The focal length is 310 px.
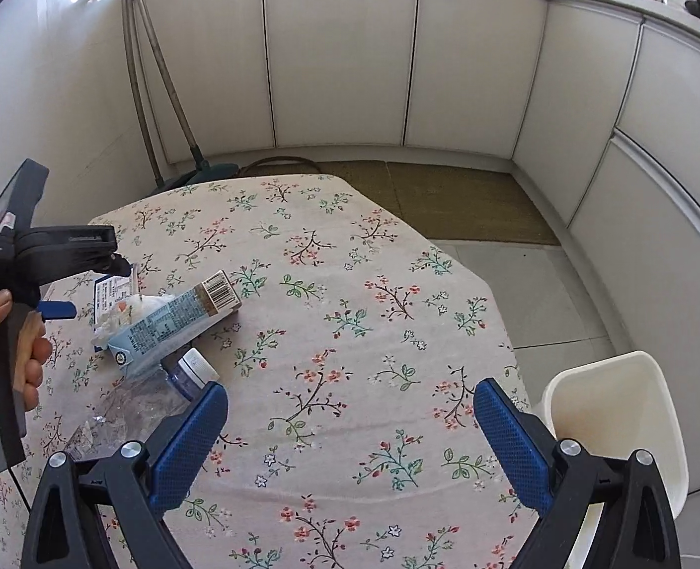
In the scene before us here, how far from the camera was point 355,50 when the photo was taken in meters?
0.669

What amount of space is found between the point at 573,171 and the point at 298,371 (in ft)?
2.756

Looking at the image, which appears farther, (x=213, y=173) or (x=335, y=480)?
(x=213, y=173)

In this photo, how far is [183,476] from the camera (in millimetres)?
65

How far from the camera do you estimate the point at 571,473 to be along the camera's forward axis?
4.9 cm

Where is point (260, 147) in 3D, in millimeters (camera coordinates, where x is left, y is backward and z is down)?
(289, -893, -445)

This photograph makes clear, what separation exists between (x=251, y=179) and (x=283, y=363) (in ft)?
0.936

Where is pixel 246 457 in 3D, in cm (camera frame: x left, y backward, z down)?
(7.8, -19.4, 12.9)

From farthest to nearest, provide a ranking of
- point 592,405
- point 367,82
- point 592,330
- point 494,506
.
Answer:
point 367,82 > point 592,330 > point 592,405 > point 494,506

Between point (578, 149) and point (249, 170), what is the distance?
3.247 ft

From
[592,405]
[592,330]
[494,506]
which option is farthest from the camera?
[592,330]

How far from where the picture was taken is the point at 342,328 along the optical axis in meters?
0.272

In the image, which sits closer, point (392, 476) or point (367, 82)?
point (392, 476)

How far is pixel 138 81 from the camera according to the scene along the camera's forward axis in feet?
2.014

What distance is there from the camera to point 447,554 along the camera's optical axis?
146mm

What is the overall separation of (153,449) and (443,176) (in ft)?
3.448

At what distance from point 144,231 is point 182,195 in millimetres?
80

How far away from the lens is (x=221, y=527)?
156mm

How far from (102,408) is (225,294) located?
0.177 metres

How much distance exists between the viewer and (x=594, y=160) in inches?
20.91

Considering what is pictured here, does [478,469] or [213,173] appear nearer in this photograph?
[478,469]

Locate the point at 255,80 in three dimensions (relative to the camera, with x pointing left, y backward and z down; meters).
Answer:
(0.272, -0.714, -0.593)

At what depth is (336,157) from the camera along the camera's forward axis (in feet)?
3.175
